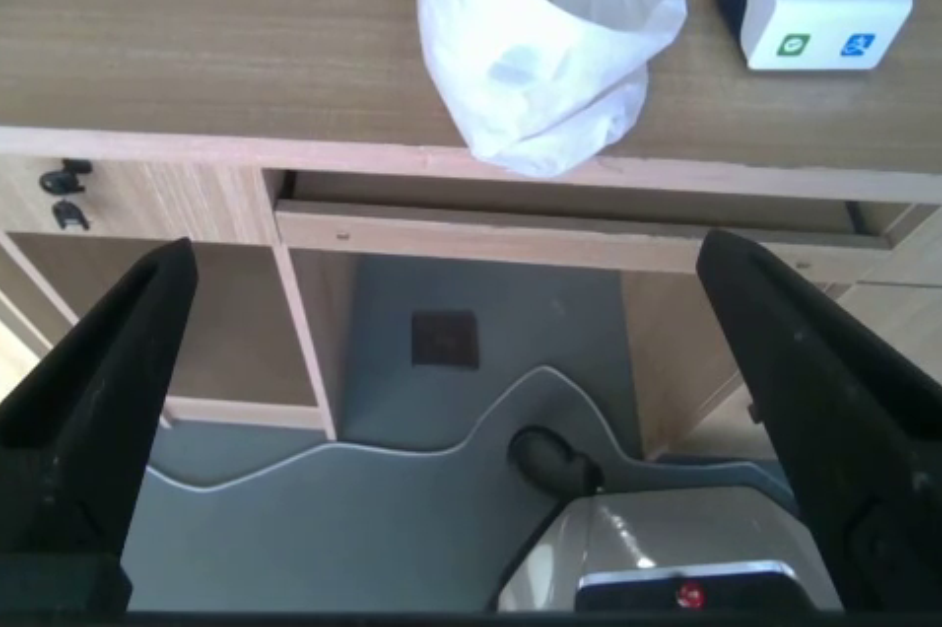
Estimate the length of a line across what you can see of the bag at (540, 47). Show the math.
True size ~ 15.3 cm
Endpoints: (424, 47), (663, 47)
Size in pixels = 663 - 424 = 239 px
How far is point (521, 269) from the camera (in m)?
1.241
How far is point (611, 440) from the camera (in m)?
1.058
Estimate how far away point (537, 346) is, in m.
1.154
